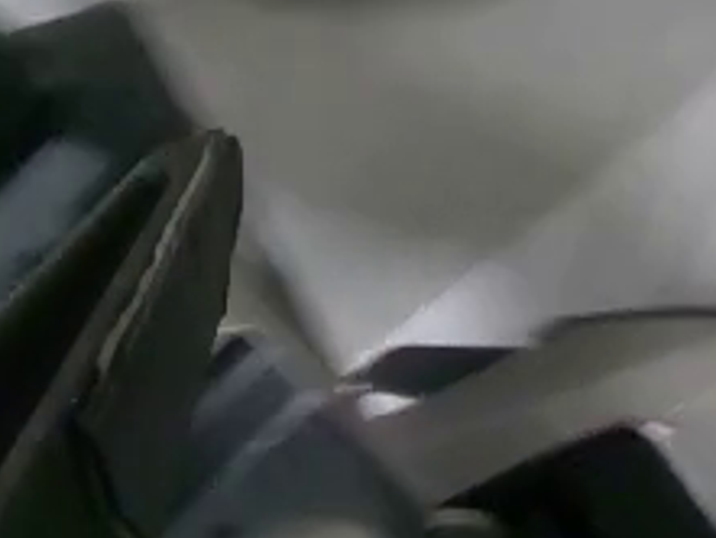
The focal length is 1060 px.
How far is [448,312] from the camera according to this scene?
1.007 meters

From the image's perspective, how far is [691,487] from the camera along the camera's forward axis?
0.621 m

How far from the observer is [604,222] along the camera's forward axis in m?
0.922

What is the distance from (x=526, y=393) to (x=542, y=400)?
0.037ft

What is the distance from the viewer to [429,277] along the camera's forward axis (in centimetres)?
98.6

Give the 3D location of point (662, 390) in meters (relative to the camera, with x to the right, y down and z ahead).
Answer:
(0.189, 0.076, 0.642)

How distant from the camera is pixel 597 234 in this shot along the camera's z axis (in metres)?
0.921

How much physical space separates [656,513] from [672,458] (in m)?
0.034

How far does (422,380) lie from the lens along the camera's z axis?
0.702 meters

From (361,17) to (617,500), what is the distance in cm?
38.4

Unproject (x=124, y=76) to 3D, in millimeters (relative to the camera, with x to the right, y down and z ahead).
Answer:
(-121, -104, 594)

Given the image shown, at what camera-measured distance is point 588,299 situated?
908mm

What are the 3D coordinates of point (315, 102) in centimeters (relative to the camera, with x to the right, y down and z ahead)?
(-2.9, -12.8, 81.9)

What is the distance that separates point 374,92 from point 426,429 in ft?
0.933

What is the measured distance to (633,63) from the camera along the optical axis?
86.0cm

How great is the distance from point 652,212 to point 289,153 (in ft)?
1.010

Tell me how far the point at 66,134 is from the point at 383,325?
1.616 feet

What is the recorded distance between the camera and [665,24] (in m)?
0.838
